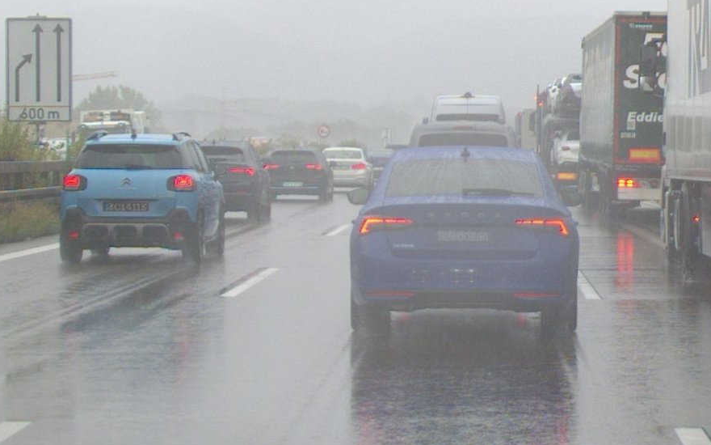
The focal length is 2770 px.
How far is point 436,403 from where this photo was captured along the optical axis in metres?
20.3

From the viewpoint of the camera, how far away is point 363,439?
2035cm

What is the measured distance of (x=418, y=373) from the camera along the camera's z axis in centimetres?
2034

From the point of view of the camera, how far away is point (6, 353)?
53578mm

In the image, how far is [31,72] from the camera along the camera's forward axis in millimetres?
53215

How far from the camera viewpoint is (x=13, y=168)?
2107 inches

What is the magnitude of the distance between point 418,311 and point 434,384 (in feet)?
1.95

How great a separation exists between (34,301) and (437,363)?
33.9 metres

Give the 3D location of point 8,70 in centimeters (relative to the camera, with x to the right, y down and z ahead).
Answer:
(-664, -288, 5342)

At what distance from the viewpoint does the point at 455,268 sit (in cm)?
2026

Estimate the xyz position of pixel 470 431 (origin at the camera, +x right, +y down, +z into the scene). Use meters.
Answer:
(0.84, 1.52, 20.29)

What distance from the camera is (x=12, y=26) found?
175 feet

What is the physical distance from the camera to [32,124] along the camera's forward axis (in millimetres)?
53448

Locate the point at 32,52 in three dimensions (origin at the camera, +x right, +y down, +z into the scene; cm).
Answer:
(-615, -321, 5316)

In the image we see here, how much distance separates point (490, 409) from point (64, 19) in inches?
1349
